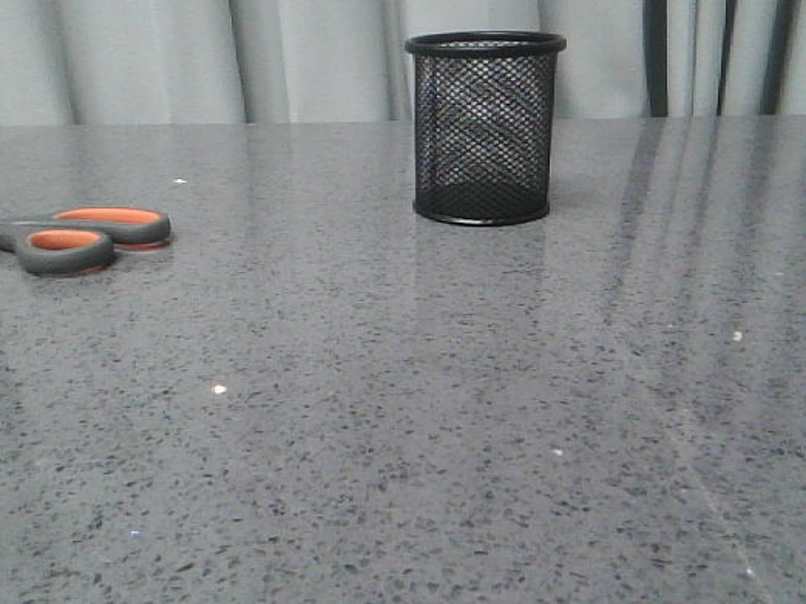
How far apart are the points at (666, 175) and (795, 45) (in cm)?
16.5
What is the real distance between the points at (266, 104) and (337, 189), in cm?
11.2
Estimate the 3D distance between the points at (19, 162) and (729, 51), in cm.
67.6
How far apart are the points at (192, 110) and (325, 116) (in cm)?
12.2
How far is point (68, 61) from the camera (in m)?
0.713
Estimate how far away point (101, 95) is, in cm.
73.5
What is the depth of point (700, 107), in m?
0.718
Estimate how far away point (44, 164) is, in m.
0.714
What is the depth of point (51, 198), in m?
0.733
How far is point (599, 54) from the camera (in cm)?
72.2
